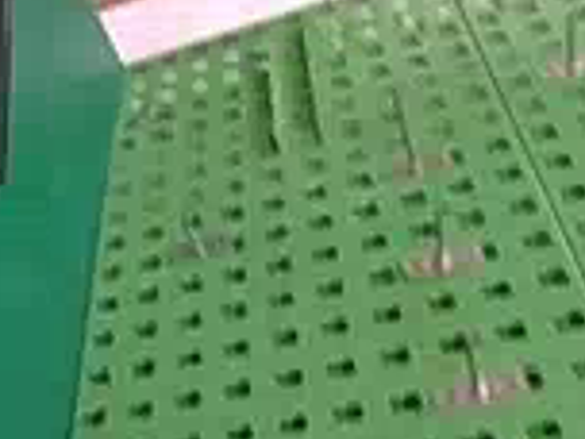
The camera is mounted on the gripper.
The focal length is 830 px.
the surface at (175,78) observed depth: 121.8 cm
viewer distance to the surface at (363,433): 71.2 cm
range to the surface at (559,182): 86.0 cm
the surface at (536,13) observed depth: 108.2 cm
